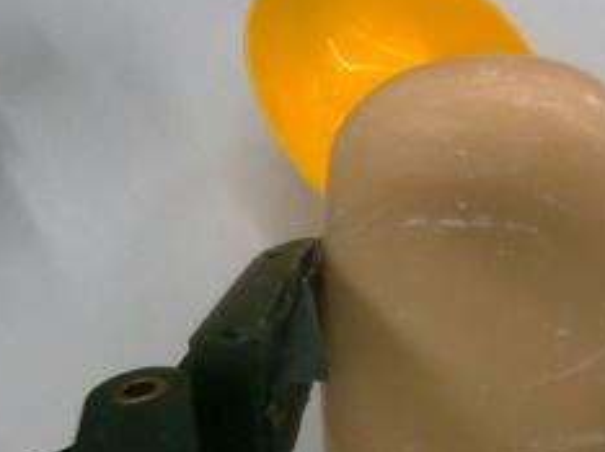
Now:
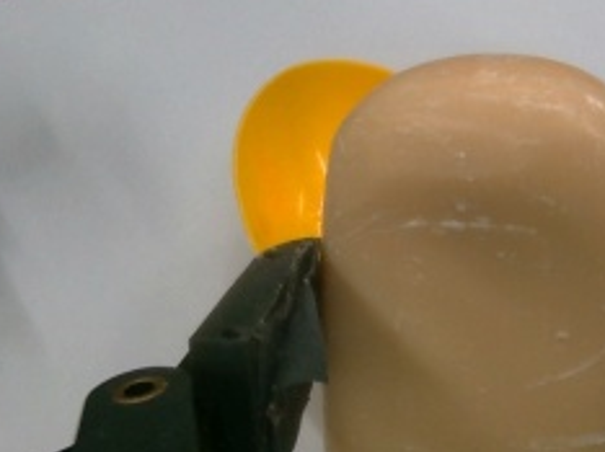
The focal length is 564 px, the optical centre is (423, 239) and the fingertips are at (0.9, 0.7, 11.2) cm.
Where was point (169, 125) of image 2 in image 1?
[175, 37]
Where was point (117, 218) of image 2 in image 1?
[125, 127]
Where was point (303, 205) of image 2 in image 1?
[318, 97]
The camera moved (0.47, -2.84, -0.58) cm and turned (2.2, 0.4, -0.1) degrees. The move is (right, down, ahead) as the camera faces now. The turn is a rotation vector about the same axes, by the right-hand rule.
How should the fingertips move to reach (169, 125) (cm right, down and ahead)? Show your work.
Match in image 1: (175, 37)
Lens distortion: small
With the camera's turn undone = (175, 37) rotated by (-2.2, -0.4, 0.1) degrees = (174, 60)
Shift in y = 60 - 125 = -65 px
Pixels from centre = 60 - 239 = -179 px
Depth = (focal length * move down - pixels from centre * move ahead) / shift = (564 * (-2.84) - (-179) * (-0.58)) / (-65) = (-1601.76 - 103.82) / (-65) = -1705.58 / (-65) = 26.2 cm
Right of the camera = (x - centre x) * depth / focal length = (169 - 423) * 26.2 / 564 = -11.8 cm
Down from the camera = (y - centre y) * depth / focal length = (125 - 239) * 26.2 / 564 = -5.3 cm
From the fingertips = (right, down, depth) - fingertips = (-11.8, -5.3, 26.2) - (0.9, 0.7, 11.2) = (-12.7, -6.0, 15.0) cm
Would the fingertips close on that exact spot? no
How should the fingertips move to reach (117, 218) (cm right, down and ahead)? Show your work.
Match in image 1: (125, 127)
Lens distortion: small
With the camera's turn undone = (125, 127) rotated by (-2.2, -0.4, 0.1) degrees = (122, 148)
Shift in y = 148 - 218 = -70 px
Pixels from centre = 148 - 239 = -91 px
Depth = (focal length * move down - pixels from centre * move ahead) / shift = (564 * (-2.84) - (-91) * (-0.58)) / (-70) = (-1601.76 - 52.78) / (-70) = -1654.54 / (-70) = 23.6 cm
Right of the camera = (x - centre x) * depth / focal length = (117 - 423) * 23.6 / 564 = -12.8 cm
Down from the camera = (y - centre y) * depth / focal length = (218 - 239) * 23.6 / 564 = -0.9 cm
From the fingertips = (right, down, depth) - fingertips = (-12.8, -0.9, 23.6) - (0.9, 0.7, 11.2) = (-13.7, -1.6, 12.4) cm
Would the fingertips close on that exact spot? no
